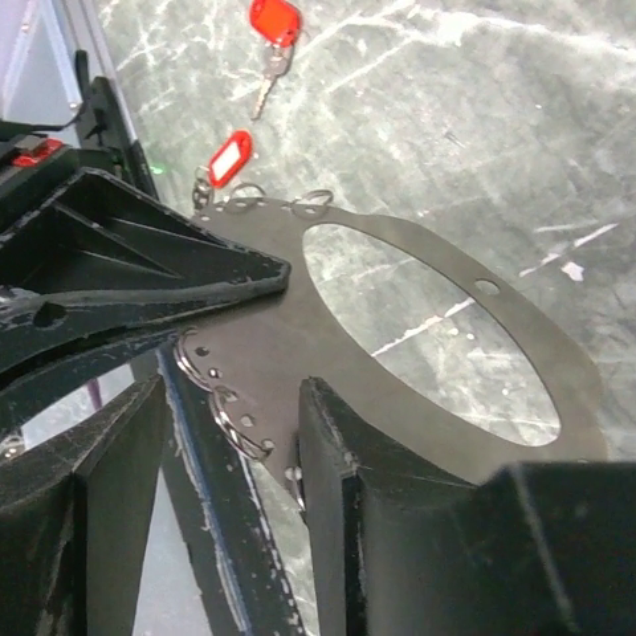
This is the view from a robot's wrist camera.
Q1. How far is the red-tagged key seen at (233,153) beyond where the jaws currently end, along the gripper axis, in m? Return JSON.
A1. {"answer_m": 0.248}

